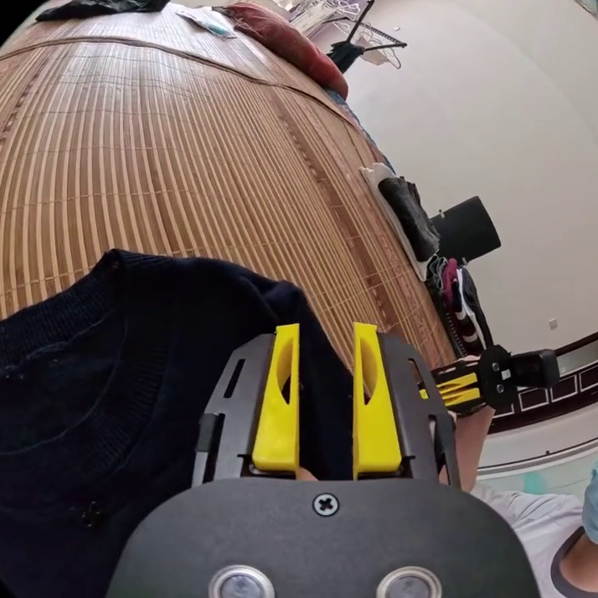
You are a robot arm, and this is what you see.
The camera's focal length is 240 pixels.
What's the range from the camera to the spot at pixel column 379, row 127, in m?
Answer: ~2.702 m
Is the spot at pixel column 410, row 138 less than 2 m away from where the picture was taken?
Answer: nope
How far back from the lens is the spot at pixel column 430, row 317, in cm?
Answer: ~59.8 cm
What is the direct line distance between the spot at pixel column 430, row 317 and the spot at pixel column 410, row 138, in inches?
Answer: ~122.0 in
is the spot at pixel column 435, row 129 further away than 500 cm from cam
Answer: nope
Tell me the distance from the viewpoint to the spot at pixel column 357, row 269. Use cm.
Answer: ~47.8 cm
